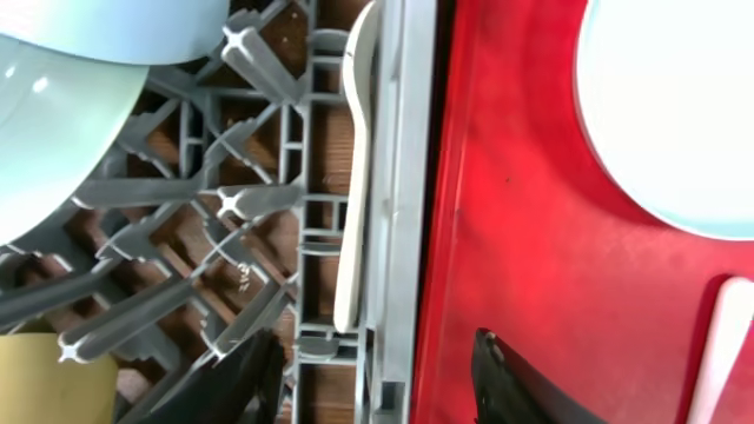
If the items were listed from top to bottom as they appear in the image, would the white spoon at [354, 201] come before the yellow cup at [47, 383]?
Yes.
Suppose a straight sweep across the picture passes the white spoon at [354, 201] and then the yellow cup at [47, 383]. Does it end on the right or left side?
Left.
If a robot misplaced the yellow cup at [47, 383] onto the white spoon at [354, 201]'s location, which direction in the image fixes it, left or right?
Left.
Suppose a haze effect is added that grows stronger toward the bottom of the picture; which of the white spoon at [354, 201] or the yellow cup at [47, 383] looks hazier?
The yellow cup.
